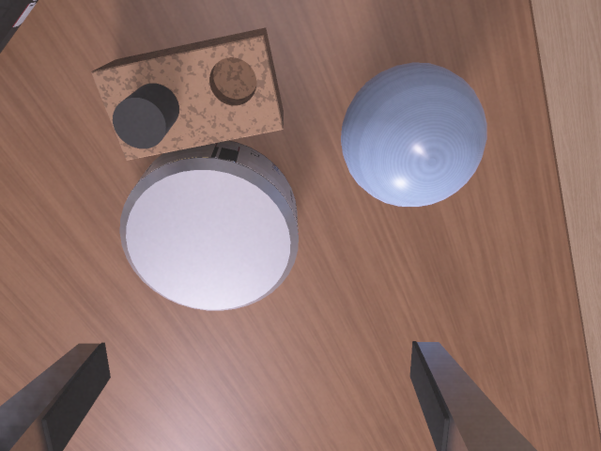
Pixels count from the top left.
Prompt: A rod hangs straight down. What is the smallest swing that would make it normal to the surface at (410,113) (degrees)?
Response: 36

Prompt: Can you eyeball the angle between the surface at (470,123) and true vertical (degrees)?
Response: 50

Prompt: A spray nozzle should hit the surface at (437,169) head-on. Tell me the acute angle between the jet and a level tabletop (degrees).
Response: 81

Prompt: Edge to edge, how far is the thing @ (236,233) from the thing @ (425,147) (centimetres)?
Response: 3.2

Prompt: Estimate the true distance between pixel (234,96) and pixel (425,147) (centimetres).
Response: 8.5

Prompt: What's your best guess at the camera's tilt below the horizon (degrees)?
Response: 61

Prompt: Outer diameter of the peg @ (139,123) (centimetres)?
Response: 1.9

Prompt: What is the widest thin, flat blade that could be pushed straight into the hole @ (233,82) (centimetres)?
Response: 1.9

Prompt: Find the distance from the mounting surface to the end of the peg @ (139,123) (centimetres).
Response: 2.5

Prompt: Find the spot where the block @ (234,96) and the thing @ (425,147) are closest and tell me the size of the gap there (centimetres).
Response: 2.5

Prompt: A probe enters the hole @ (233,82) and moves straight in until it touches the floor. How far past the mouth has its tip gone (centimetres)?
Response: 1.2

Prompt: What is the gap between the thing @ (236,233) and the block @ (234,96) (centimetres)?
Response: 0.4

